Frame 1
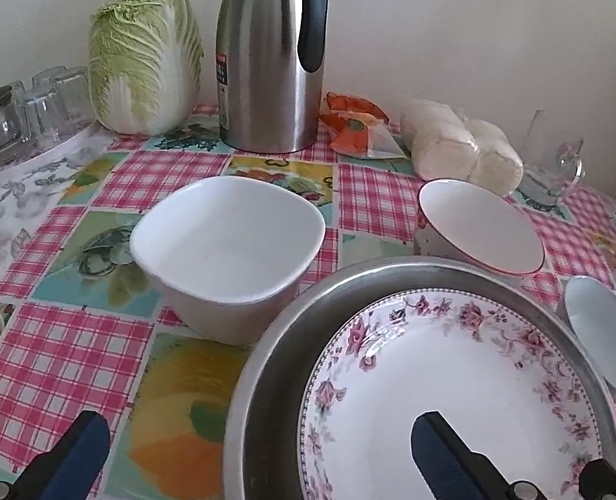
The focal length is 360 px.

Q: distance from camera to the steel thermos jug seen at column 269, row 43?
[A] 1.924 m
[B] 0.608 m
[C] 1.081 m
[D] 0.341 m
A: D
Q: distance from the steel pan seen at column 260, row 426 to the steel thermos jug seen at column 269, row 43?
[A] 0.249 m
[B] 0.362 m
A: B
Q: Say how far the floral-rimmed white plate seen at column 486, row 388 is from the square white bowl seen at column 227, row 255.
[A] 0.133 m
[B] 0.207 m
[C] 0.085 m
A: B
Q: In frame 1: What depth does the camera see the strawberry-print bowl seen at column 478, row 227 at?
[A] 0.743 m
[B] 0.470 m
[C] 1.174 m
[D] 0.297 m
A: D
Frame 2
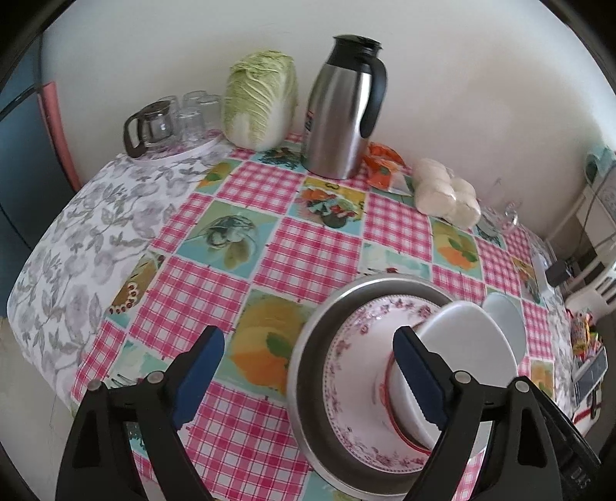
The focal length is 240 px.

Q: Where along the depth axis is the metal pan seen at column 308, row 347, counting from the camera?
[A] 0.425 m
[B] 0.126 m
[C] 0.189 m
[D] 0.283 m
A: C
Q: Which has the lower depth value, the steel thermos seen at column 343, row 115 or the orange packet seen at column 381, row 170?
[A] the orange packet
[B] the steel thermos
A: B
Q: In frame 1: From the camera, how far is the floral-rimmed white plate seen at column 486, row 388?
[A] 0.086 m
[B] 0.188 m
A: B
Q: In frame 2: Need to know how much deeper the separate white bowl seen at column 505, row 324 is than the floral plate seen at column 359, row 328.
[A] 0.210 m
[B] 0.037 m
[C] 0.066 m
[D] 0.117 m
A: B
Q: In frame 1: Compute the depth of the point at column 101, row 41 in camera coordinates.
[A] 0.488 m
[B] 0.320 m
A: B
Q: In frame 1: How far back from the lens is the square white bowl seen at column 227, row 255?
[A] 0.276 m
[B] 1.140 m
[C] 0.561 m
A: A
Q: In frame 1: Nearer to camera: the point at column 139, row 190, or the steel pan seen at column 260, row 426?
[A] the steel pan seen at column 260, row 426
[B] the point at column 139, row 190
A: A
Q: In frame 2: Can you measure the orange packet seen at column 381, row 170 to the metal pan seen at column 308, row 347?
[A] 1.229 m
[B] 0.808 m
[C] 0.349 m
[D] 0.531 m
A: C
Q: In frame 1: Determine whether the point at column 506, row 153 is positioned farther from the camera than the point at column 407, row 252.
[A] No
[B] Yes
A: B
